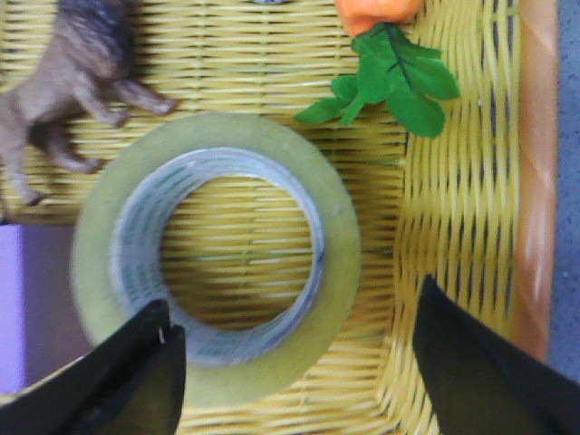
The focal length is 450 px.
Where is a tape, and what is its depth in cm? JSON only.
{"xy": [341, 244], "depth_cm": 17.6}
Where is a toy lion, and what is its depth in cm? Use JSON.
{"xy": [82, 63], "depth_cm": 21.0}
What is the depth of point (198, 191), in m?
0.23
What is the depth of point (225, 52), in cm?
24.1
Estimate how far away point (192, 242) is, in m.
0.23
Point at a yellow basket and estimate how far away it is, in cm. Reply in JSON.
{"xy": [534, 180], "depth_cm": 16.3}
